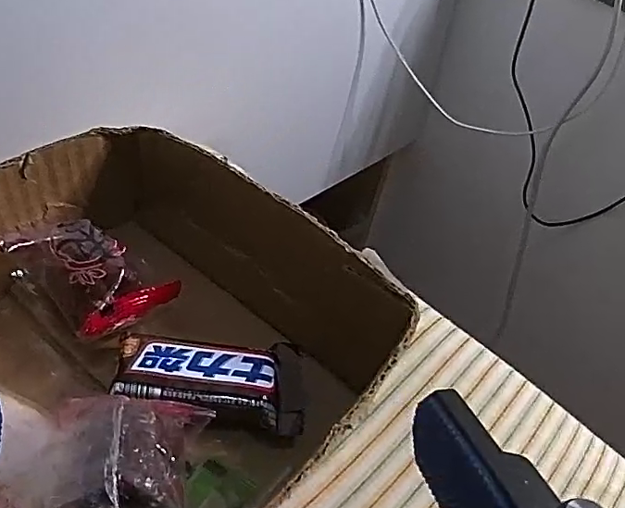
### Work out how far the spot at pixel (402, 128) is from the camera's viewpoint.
62.2cm, roughly.

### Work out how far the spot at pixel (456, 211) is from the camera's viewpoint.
65.7cm, roughly.

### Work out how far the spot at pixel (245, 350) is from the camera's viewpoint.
22.6cm, roughly.

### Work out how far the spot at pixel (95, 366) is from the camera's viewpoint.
22.1cm, roughly.

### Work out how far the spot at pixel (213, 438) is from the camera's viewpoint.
21.0cm, roughly.

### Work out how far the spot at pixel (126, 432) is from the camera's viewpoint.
14.4cm, roughly.

